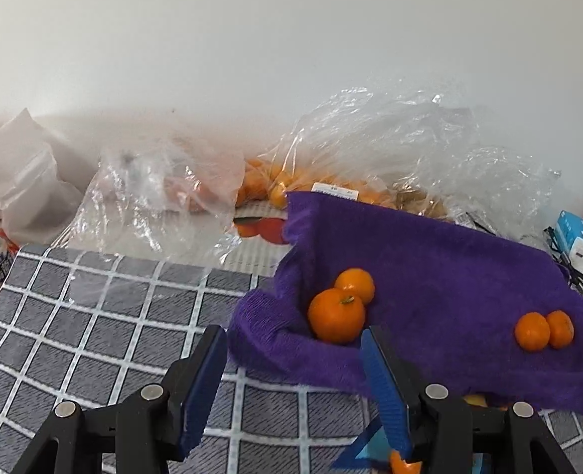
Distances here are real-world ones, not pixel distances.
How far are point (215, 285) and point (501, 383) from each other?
0.784 feet

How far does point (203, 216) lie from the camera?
28.1cm

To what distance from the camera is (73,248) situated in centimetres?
24.3

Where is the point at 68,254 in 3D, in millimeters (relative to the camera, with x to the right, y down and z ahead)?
(-215, 14, 241)

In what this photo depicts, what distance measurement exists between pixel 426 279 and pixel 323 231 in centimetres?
11.7

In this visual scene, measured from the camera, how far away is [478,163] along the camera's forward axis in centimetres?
37.7

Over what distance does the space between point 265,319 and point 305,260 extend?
0.235 ft

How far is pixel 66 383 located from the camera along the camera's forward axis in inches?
6.15

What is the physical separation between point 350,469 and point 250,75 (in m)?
0.45

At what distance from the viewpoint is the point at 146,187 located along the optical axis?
0.951 feet

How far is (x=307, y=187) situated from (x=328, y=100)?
0.388 feet

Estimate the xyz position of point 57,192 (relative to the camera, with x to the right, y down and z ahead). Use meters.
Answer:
(-0.368, -0.075, 0.381)

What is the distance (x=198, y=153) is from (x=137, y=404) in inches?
12.54

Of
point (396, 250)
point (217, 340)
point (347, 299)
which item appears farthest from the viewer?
point (396, 250)

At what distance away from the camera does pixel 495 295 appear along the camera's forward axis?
28.2 cm

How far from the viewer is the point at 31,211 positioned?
0.34 metres

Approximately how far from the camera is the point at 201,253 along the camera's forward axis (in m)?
0.26

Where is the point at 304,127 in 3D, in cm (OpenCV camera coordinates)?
(1.7, -14.2, 38.4)

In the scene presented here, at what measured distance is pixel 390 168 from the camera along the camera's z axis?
0.40 m

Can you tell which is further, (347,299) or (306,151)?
(306,151)

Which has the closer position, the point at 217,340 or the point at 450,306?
the point at 217,340

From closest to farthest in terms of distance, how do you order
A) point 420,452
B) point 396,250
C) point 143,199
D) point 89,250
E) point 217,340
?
point 420,452 → point 217,340 → point 89,250 → point 143,199 → point 396,250

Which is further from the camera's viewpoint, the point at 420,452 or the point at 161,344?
the point at 161,344
